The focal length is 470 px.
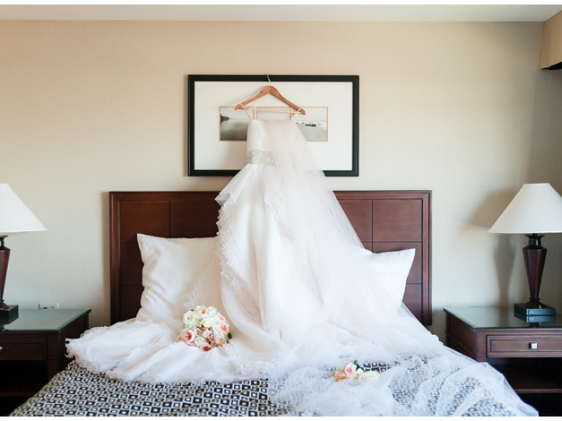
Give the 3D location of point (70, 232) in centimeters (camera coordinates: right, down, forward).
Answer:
(-136, 14, 303)

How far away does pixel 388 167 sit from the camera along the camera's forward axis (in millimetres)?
3048

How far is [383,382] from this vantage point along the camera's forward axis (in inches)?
72.5

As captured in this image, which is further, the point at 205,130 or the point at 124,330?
the point at 205,130

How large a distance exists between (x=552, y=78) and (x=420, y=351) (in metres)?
2.05

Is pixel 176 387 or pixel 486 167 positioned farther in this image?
pixel 486 167

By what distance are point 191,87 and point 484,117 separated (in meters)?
1.90

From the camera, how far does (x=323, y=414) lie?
164 cm

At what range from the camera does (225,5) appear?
110 inches

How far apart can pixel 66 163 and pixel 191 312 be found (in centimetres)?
140

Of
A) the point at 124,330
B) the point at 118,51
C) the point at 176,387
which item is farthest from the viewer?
the point at 118,51

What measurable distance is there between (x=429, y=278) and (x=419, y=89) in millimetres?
1222

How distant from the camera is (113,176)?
302 centimetres

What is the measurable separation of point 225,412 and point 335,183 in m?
1.71

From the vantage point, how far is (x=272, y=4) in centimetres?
276

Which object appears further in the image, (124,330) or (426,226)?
(426,226)

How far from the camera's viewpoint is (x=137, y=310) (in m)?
3.00

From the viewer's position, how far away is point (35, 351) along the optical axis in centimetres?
256

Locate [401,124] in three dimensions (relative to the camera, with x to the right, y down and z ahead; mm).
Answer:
(777, -559, 3046)

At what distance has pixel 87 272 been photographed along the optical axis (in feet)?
9.97

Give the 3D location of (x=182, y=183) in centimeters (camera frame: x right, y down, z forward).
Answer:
(-64, -18, 304)

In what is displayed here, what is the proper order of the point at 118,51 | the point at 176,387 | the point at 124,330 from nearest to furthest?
the point at 176,387, the point at 124,330, the point at 118,51

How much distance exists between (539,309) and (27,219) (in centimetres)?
299
